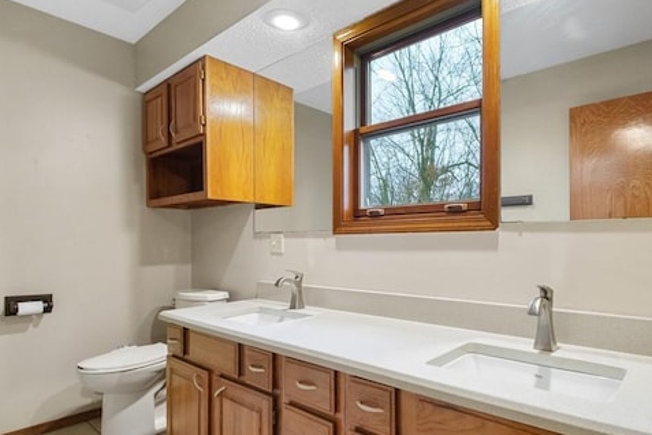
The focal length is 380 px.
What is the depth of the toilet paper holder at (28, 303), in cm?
220.1
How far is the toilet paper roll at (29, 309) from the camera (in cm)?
221.4
